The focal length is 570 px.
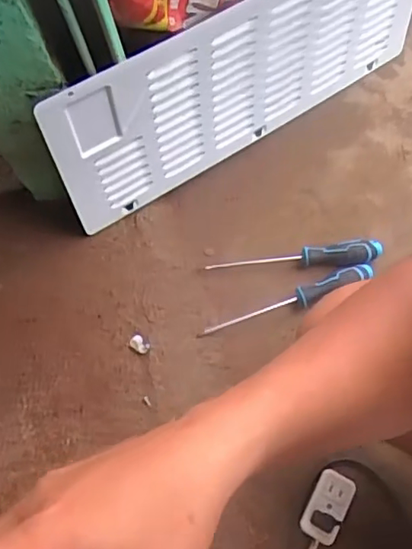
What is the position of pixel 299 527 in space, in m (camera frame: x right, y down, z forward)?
(0.114, 0.308, 0.705)

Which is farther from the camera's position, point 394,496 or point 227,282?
point 227,282

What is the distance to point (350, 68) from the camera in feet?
2.960

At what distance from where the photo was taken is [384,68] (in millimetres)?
940

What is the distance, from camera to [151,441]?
11.46 inches

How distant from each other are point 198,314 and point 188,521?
536 mm

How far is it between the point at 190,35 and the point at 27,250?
0.388 meters

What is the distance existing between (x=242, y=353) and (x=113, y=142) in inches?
13.17

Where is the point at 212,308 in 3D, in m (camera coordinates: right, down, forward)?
(0.010, 0.048, 0.811)

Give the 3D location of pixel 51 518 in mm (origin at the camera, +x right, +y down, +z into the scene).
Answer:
(-69, 109, 259)

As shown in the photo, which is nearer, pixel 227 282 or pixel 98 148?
pixel 98 148

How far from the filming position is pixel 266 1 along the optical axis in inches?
25.98

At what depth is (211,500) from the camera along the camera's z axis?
0.279 m

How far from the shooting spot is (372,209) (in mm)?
879

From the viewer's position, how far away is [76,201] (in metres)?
0.755

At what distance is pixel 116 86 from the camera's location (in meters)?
0.632

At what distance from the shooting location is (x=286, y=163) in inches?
35.44

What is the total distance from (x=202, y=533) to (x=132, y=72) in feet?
1.647

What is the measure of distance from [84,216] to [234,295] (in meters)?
0.237

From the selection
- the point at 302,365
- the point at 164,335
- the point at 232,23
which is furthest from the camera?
the point at 164,335

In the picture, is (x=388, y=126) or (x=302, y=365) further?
(x=388, y=126)

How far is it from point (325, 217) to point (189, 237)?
0.217 m

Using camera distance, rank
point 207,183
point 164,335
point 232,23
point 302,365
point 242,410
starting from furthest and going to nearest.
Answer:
point 207,183
point 164,335
point 232,23
point 302,365
point 242,410
